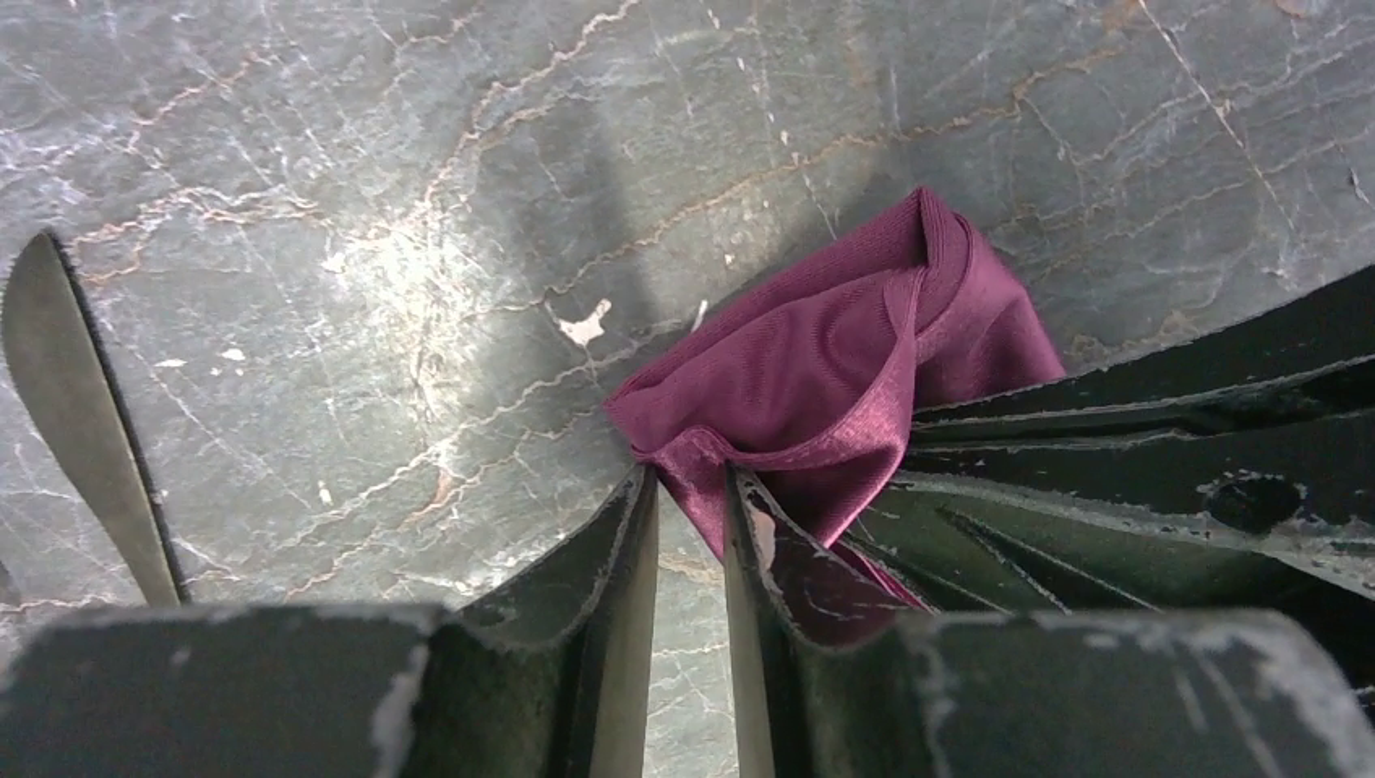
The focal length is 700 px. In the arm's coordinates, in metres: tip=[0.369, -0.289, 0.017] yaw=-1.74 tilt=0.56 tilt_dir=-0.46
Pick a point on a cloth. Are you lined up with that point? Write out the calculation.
Cloth: at (890, 324)
Where the gripper would land: (689, 478)
Offset right in the picture ~ 0.036 m
Offset up in the picture ~ 0.035 m
Picture right, in the arm's axes = (cos(yaw), sin(yaw)) = (cos(-1.74), sin(-1.74)) = (-0.168, -0.986)
Picture up, in the arm's axes = (-sin(yaw), cos(yaw)) = (0.986, -0.168)
Move = offset right * picture right + offset up * picture up = 0.036 * (-0.168, -0.986) + 0.035 * (0.986, -0.168) = (0.028, -0.041) m
New position = tip + move = (0.369, -0.289) + (0.028, -0.041) = (0.397, -0.330) m
Length of the move = sqrt(0.028**2 + (-0.041)**2) = 0.050 m
Lined up (within 0.02 m)? 0.050 >= 0.02, so no
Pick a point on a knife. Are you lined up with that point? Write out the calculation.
Knife: at (59, 373)
Where the gripper would land: (689, 478)
Offset right in the picture ~ -0.114 m
Offset up in the picture ~ 0.030 m
Picture right, in the arm's axes = (cos(yaw), sin(yaw)) = (cos(-1.74), sin(-1.74)) = (-0.168, -0.986)
Picture up, in the arm's axes = (-sin(yaw), cos(yaw)) = (0.986, -0.168)
Move = offset right * picture right + offset up * picture up = -0.114 * (-0.168, -0.986) + 0.030 * (0.986, -0.168) = (0.049, 0.107) m
New position = tip + move = (0.369, -0.289) + (0.049, 0.107) = (0.418, -0.182) m
Length of the move = sqrt(0.049**2 + 0.107**2) = 0.118 m
Lined up (within 0.02 m)? 0.118 >= 0.02, so no
